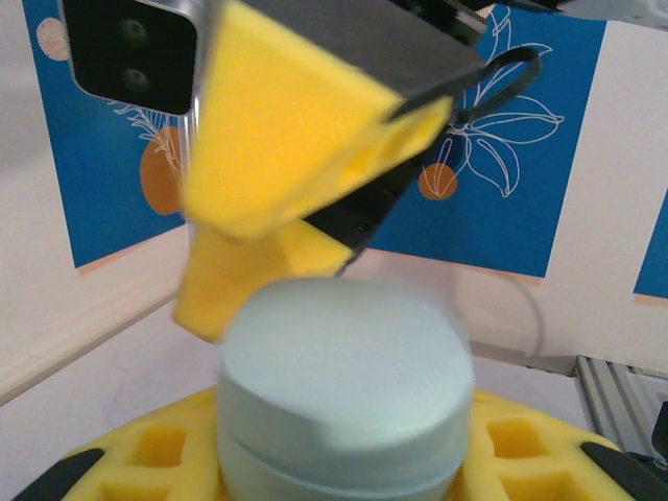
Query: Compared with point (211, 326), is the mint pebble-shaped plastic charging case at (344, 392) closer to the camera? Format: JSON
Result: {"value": true}
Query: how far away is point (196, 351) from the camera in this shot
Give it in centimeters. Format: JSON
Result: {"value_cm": 63.7}
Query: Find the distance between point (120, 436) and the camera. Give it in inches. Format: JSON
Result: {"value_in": 2.6}
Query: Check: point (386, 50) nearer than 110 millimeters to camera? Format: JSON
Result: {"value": true}
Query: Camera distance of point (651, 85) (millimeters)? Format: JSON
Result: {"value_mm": 536}
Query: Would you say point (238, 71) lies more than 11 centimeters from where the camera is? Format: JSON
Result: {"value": false}
